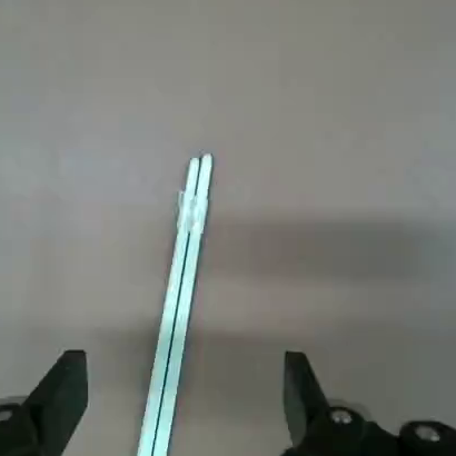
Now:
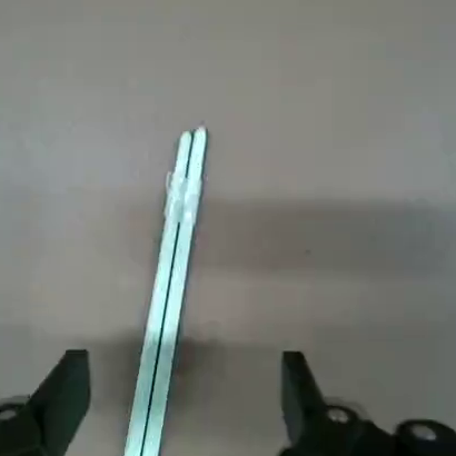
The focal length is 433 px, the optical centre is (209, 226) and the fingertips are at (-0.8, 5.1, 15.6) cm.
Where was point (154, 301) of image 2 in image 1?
[167, 300]
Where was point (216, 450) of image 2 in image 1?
[224, 432]
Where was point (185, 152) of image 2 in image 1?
[194, 174]
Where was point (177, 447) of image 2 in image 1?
[188, 428]
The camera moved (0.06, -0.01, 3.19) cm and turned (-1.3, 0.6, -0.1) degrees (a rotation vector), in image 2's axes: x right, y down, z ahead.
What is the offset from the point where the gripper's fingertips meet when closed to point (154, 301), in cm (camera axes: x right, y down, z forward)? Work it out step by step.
Match in image 1: (167, 300)
Lens distortion: small, but there's too little parallax to triangulate reliably
Depth by eye ≈ 19.0 cm
Right of the camera = (x − centre x) × depth / focal length = (154 − 209) × 19.0 / 433 = -2.4 cm
Down from the camera = (y − centre y) × depth / focal length = (301 − 226) × 19.0 / 433 = 3.3 cm
Offset = (right, down, depth) − fingertips = (-2.4, 3.3, 19.0) − (-0.8, 5.1, 15.6) = (-1.6, -1.8, 3.4) cm
Between the fingers? no
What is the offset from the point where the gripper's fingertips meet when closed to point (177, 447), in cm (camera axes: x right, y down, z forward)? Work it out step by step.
Match in image 1: (188, 428)
Lens distortion: small
Without the rotation = (188, 428) rotated by (1.3, -0.6, 0.1) degrees = (183, 416)
Disparity in y = 416 − 447 = -31 px
Pixels from centre = 416 − 226 = 190 px
Depth = (focal length × move down − pixels from centre × move ahead) / disparity = (433 × (-0.01) − 190 × 3.19) / (-31) = (-4.33 − 606.1) / (-31) = -610.43 / (-31) = 19.7 cm
Right of the camera ≈ -1.5 cm
Down from the camera ≈ 10.2 cm
Offset = (right, down, depth) − fingertips = (-1.5, 10.2, 19.7) − (-0.8, 5.1, 15.6) = (-0.7, 5.1, 4.1) cm
Between the fingers? no
